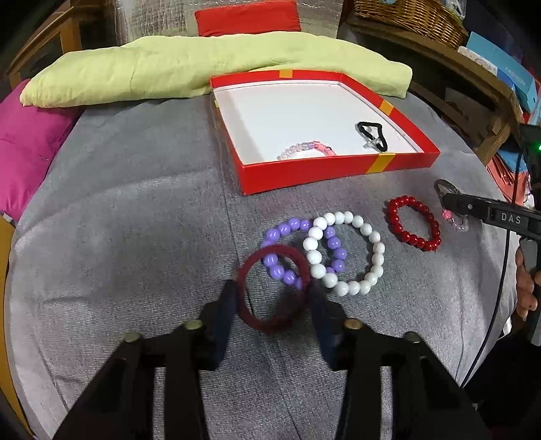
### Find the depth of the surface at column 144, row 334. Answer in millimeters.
106 millimeters

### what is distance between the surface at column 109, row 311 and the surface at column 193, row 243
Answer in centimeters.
8.6 centimeters

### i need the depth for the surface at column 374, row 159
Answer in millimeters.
170 millimeters

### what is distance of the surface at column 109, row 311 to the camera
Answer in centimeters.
10.9 centimeters

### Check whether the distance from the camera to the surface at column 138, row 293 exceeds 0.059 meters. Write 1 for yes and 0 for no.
1

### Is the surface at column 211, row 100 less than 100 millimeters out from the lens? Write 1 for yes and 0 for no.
0

